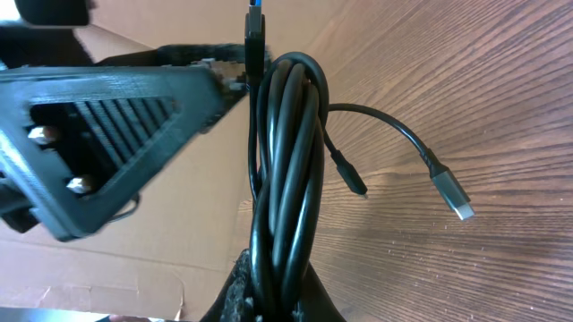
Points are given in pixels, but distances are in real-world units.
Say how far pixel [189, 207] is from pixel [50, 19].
80.3 centimeters

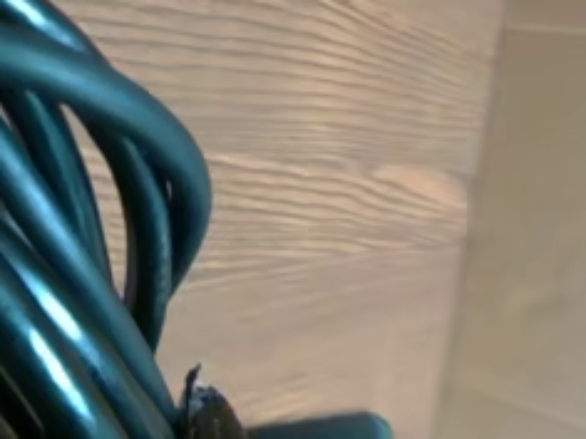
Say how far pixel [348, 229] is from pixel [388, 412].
23.5 centimeters

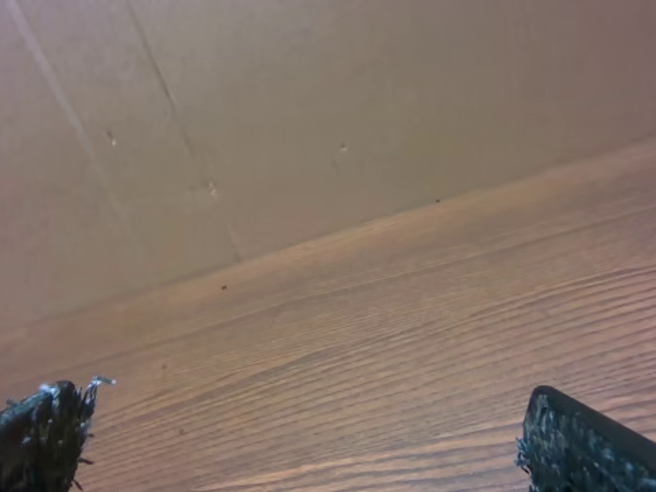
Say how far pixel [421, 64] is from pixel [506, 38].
10.2 centimeters

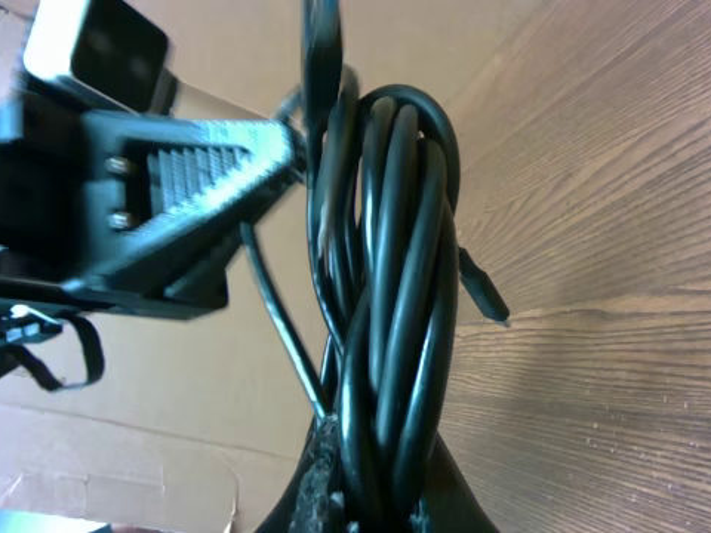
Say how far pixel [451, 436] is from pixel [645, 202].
27.5 centimeters

